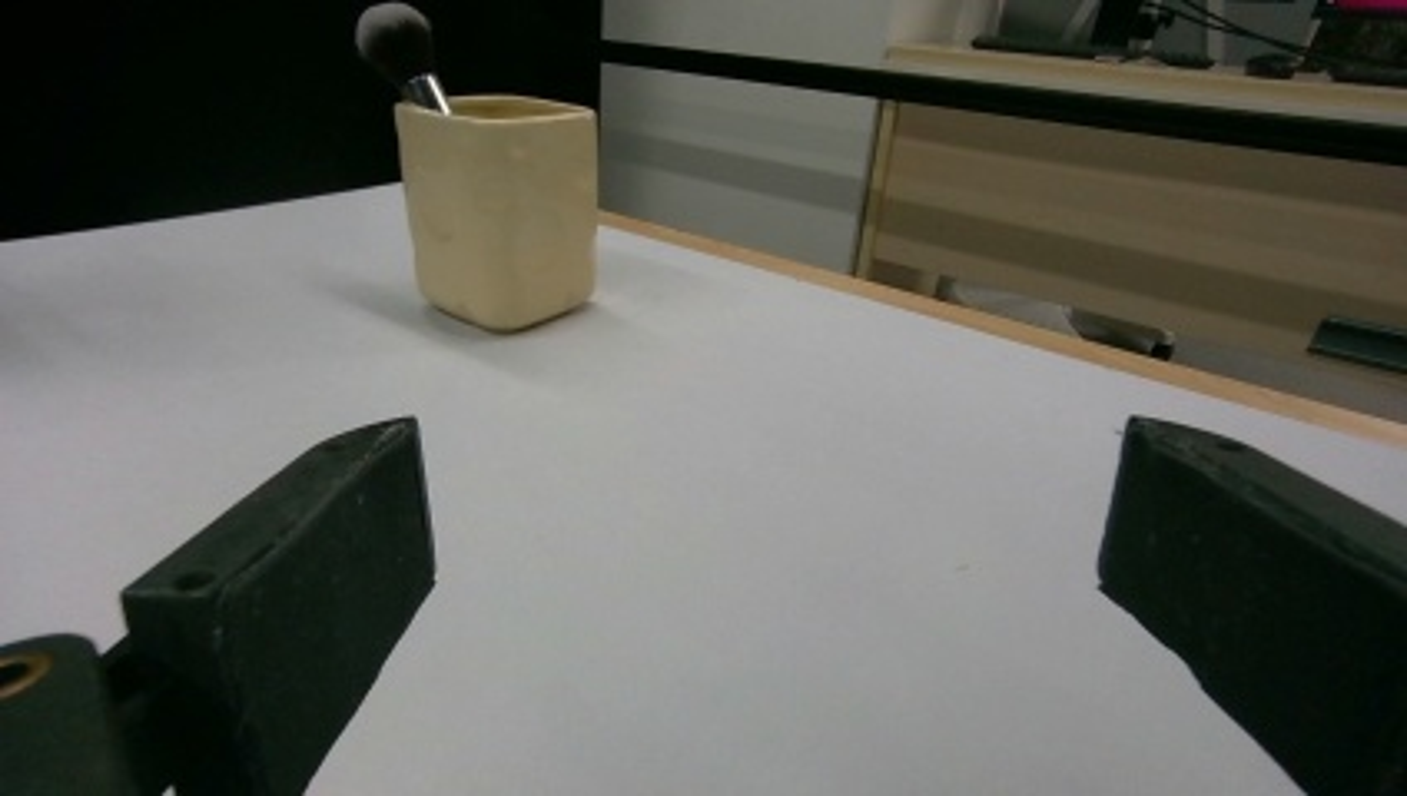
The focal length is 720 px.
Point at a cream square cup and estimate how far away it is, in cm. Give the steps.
Location: (496, 210)
Opposite edges: (409, 213), (595, 213)
Span in pixels = 595 − 409 = 186 px
Real span ≈ 9.7 cm
Depth = focal length × real span ÷ span in pixels = 720 × 9.7 ÷ 186 = 37.5 cm
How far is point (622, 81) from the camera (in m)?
1.746
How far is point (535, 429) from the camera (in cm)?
30.8
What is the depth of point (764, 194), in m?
1.650
